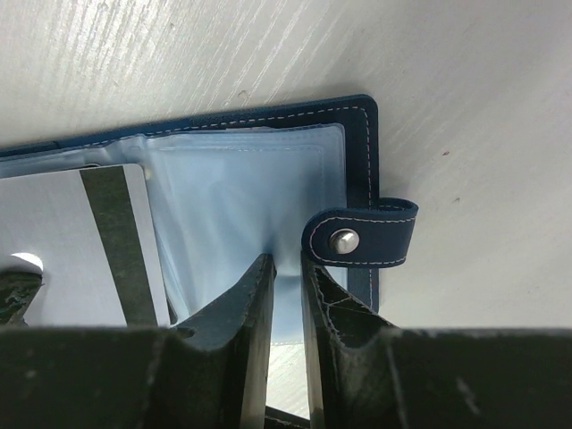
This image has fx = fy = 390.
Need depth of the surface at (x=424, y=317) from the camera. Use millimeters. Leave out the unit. 180
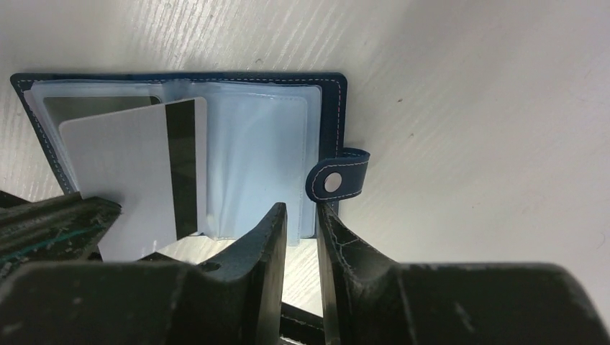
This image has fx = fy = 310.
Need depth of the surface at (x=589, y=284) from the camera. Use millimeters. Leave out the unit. 226
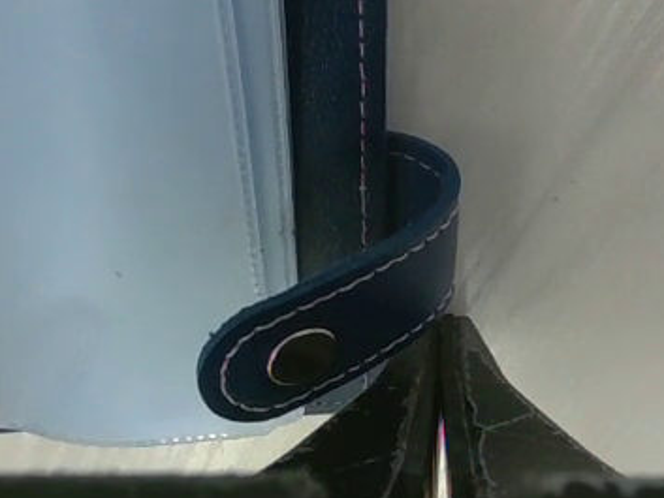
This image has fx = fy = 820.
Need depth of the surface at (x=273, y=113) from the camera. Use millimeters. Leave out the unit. 112
